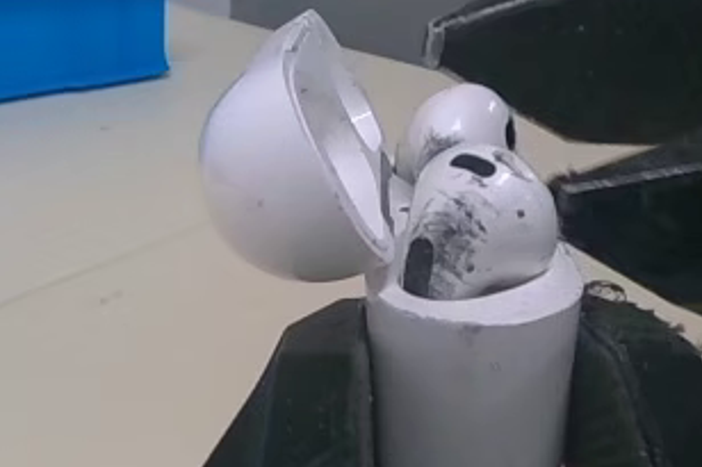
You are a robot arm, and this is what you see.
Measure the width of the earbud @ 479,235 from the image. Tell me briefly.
Somewhere near 1.3 cm.
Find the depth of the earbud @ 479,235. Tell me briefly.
7.9 cm, roughly.
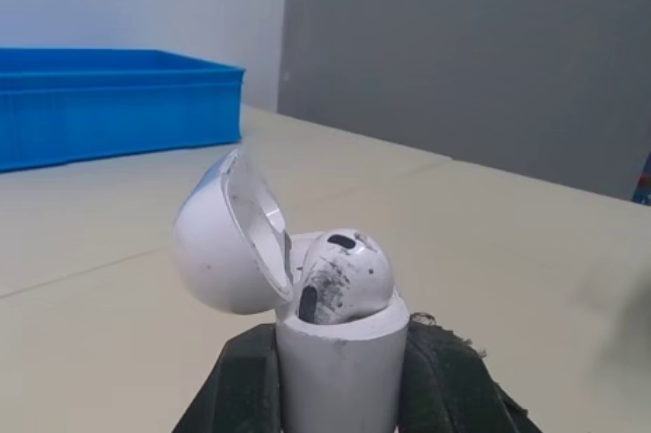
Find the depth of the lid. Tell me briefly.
7.5 cm, roughly.
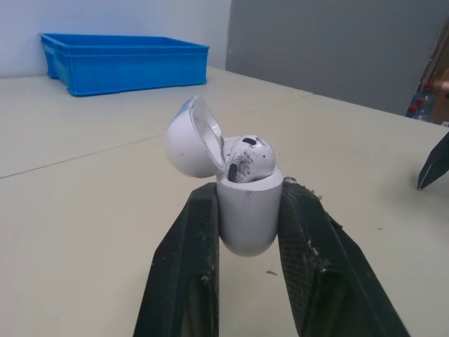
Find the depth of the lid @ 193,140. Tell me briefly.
7.3 cm, roughly.
